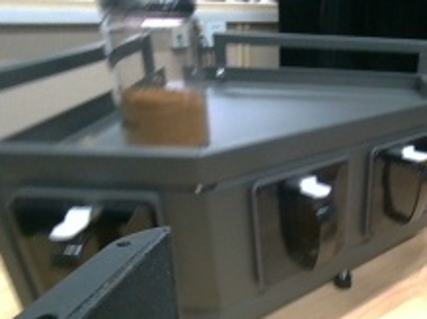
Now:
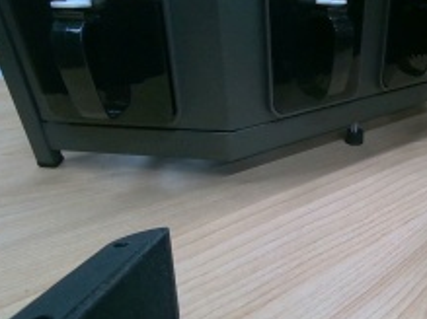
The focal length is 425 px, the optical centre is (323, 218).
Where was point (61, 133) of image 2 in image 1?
hidden
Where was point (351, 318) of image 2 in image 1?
out of view
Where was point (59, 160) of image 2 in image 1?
out of view
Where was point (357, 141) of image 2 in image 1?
[346, 284]
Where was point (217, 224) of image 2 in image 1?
out of view
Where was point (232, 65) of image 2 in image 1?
[223, 258]
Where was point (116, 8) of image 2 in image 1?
[113, 223]
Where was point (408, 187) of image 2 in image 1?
out of view
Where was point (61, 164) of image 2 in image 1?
out of view
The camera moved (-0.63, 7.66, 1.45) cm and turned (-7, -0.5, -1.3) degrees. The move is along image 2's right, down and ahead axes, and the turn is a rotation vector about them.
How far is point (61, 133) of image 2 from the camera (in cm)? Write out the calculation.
In image 1: hidden, so can't triangulate
Depth ≈ 26.1 cm
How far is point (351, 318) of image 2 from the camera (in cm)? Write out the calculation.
In image 1: out of view, so can't triangulate
Depth ≈ 19.0 cm
